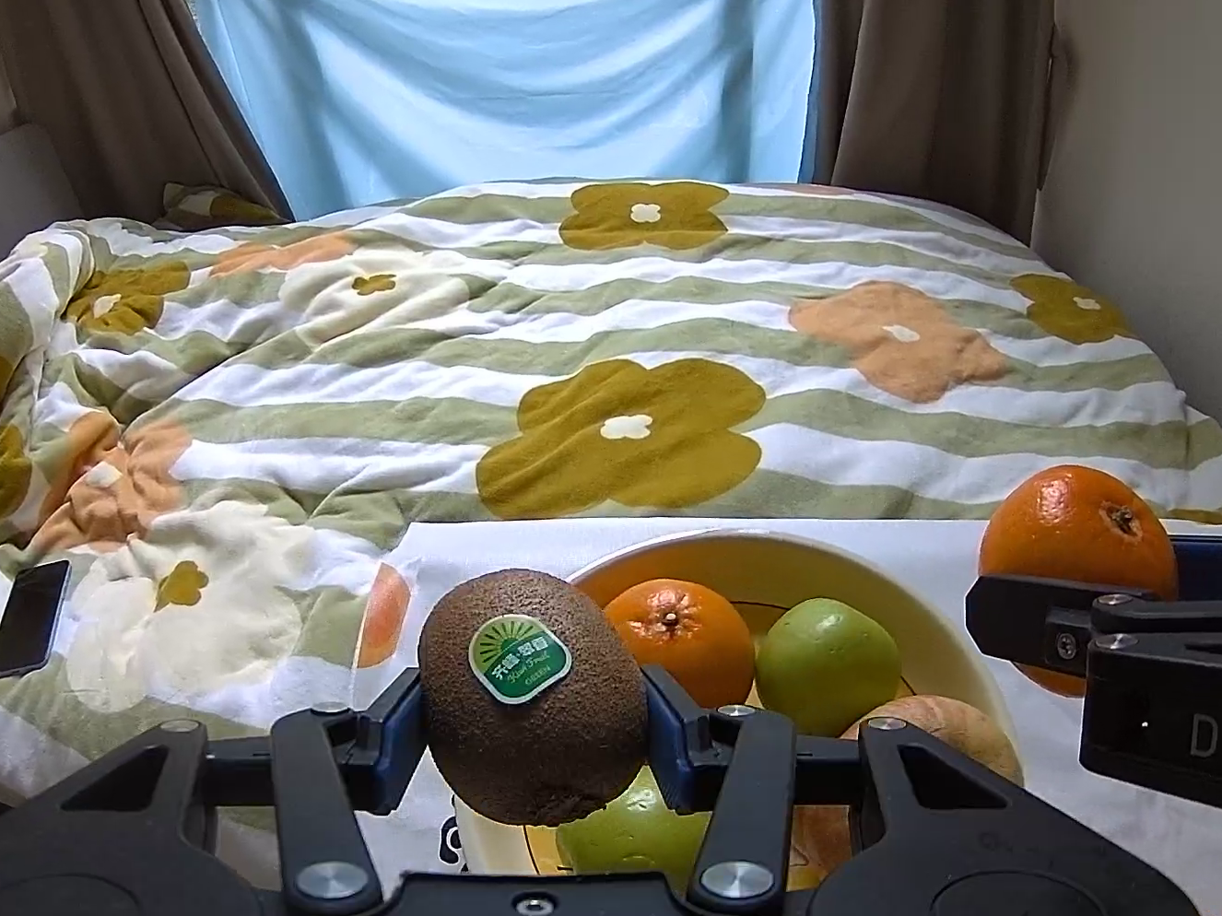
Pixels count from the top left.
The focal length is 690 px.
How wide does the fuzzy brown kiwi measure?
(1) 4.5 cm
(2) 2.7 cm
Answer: (1)
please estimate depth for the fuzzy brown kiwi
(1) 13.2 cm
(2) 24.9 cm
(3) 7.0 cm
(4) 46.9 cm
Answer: (1)
